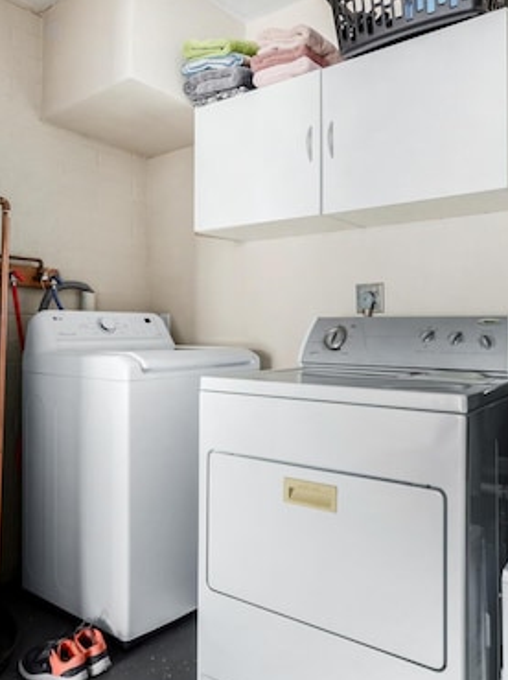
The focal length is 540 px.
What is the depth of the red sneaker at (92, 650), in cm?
181.3
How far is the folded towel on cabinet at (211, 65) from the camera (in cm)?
222.0
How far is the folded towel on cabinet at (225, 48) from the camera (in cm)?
225.0
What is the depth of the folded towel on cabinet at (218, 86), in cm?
221.5
